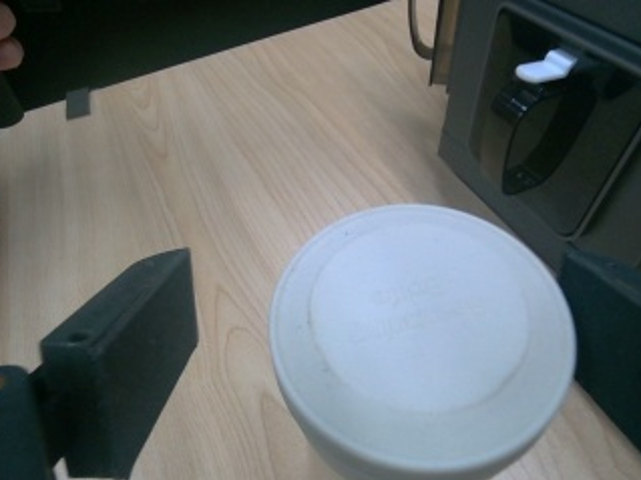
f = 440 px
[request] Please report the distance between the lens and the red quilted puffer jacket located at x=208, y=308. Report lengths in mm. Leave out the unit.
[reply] Can't see any red quilted puffer jacket
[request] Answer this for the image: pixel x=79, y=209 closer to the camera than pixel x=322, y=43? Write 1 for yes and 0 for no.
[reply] 1
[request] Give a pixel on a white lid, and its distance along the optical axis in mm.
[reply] x=420, y=322, 101 mm
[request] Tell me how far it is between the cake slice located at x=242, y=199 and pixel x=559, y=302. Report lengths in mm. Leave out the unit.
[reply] Not found
